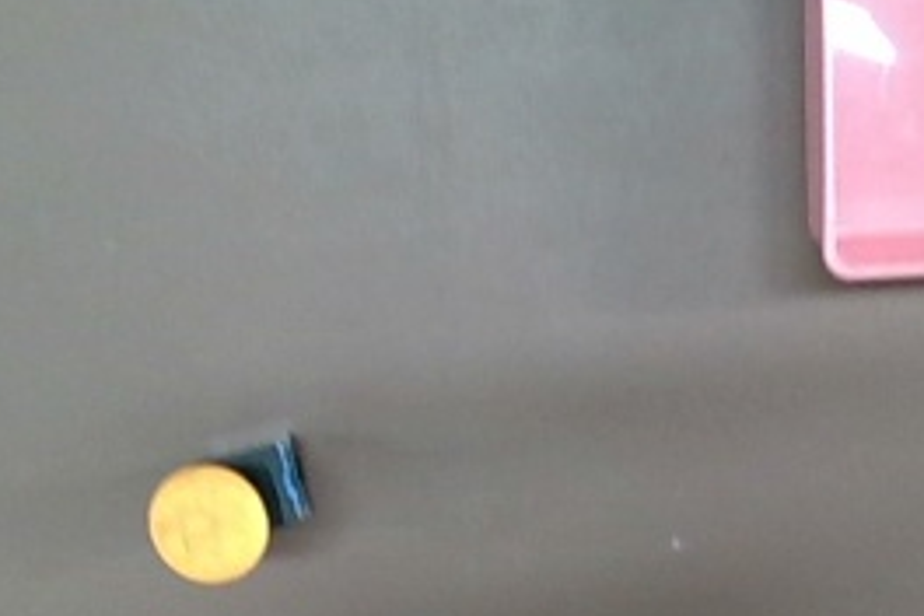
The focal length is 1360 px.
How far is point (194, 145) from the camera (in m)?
0.490
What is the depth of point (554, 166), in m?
0.485
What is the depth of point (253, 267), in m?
0.499
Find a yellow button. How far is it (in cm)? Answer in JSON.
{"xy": [208, 512], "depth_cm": 43.8}
